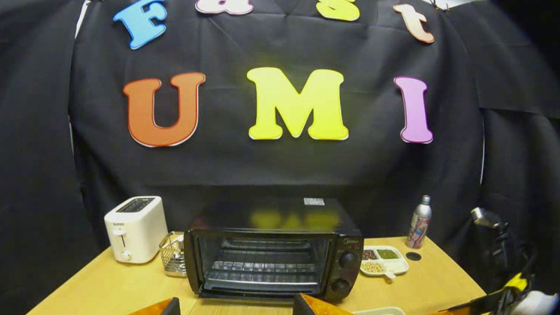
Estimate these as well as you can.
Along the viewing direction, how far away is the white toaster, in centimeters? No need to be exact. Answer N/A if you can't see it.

47 centimetres or so.

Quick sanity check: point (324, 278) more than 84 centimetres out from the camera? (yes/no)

no

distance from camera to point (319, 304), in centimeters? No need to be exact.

Roughly 12 centimetres.

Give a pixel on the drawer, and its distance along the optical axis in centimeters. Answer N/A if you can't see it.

N/A

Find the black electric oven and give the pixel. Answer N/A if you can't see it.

(272, 259)

